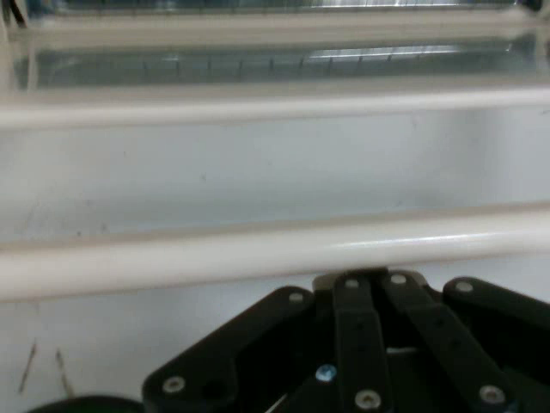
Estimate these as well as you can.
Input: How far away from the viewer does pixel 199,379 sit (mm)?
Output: about 106 mm
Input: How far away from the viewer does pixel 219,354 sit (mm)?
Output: about 115 mm
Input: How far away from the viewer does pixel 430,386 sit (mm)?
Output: about 106 mm
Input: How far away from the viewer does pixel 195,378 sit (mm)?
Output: about 106 mm
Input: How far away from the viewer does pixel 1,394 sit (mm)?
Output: about 232 mm
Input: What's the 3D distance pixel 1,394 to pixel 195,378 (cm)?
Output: about 17.1 cm
